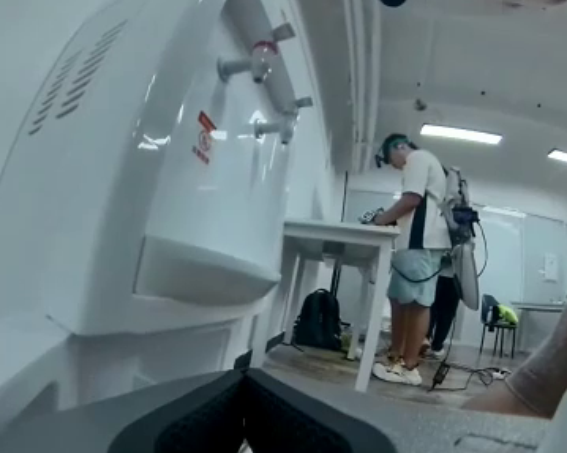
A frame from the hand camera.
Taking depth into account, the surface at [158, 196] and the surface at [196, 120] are 9cm apart.
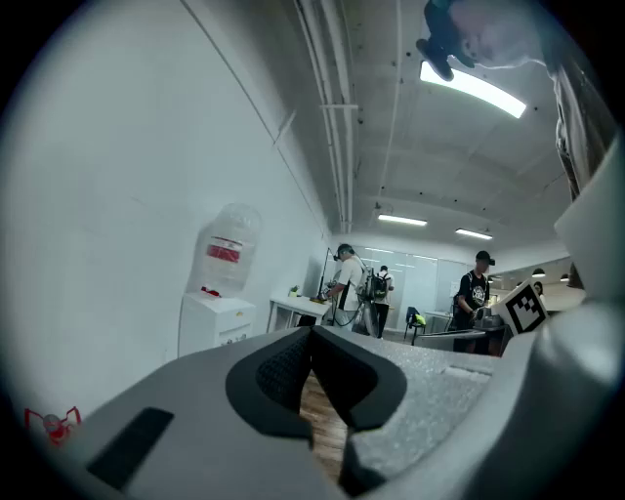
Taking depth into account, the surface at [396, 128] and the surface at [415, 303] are 456cm apart.
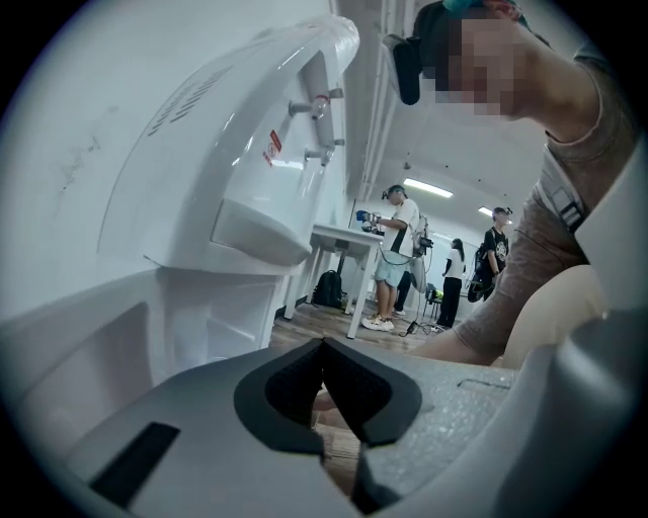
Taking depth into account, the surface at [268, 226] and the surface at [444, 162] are 484cm apart.
